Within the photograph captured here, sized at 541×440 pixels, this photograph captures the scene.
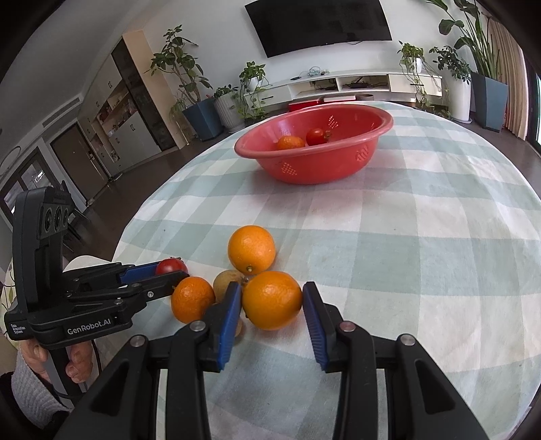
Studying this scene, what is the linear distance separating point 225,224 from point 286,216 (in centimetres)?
7.1

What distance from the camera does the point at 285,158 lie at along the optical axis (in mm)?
183

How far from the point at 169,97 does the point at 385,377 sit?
3.407 m

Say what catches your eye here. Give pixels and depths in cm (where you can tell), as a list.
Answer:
- brown fruit (228,281)
- orange fruit (290,143): 26.7 cm
- big orange (272,300): 11.0 cm
- tomato (318,136): 27.4 cm
- smaller orange (193,300): 13.7 cm

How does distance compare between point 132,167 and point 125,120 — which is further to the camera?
point 132,167

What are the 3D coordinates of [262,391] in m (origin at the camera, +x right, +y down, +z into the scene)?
(-0.005, 0.095, 0.102)

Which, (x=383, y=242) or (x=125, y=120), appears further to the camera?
(x=125, y=120)

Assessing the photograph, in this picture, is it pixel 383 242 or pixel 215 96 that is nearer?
pixel 383 242

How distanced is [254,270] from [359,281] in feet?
0.256

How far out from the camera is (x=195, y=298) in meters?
0.138

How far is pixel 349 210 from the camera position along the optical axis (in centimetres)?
18.6

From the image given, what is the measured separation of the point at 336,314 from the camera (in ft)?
0.294

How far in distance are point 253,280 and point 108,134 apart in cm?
521.0

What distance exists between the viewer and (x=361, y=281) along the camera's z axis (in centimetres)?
13.5

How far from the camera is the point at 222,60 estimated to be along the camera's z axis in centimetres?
173.7

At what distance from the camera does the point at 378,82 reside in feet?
4.665

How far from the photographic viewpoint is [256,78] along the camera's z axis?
1732 mm

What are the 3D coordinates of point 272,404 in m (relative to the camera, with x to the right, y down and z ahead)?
(0.000, 0.100, 0.094)
